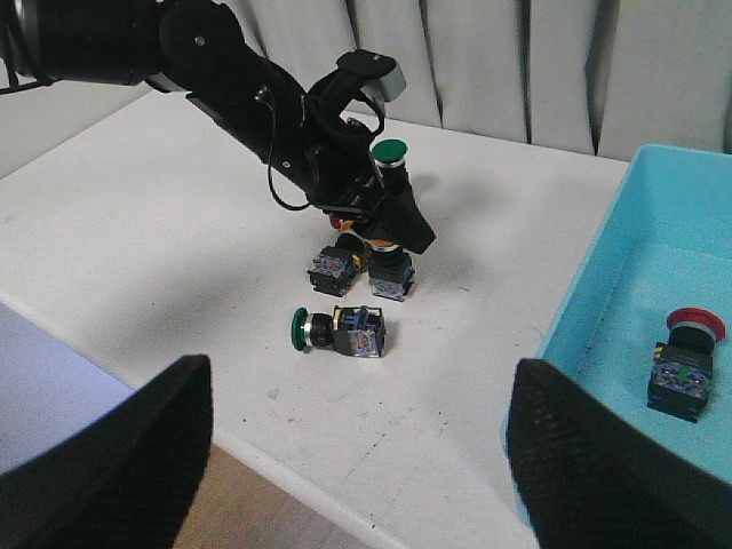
What depth would a depth sensor at the camera report for the surface at (723, 178) in meters? Number only.
0.45

How far away does the surface at (684, 180) sit from the point where this was shot in meters? Number only.
0.47

Give the depth of the surface at (297, 438) relative to the camera. Report lengths in meters. Number only.
0.44

Guess how far the surface at (577, 446) is from the lens. Report lengths in meters. Number only.
0.09

In this picture, how far from the camera is the surface at (92, 110) in meters? Number only.
0.92

Measure the surface at (214, 142) to the surface at (92, 110), straight line. Report lengths in meters. Number only.
0.26

